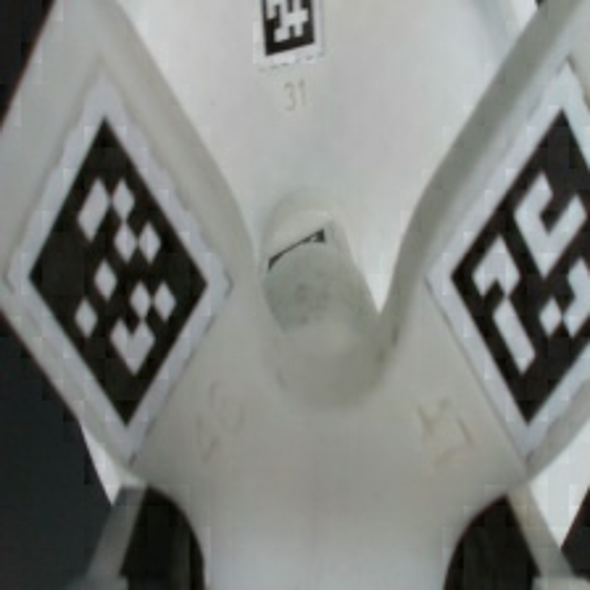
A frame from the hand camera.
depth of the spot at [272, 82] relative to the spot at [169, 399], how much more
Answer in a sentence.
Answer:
From the camera, the spot at [272, 82] is more distant than the spot at [169, 399] by 10.3 centimeters.
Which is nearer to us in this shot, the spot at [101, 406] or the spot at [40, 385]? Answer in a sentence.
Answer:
Comparing how far the spot at [101, 406] and the spot at [40, 385] are from the camera, the nearer is the spot at [101, 406].
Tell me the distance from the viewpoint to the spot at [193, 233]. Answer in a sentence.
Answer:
The distance from the camera to the spot at [193, 233] is 5.8 centimeters.
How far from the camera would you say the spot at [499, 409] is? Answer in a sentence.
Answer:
Along the camera's viewing axis, the spot at [499, 409] is 6.3 centimeters out.
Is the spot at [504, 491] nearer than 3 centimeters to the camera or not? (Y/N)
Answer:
N.
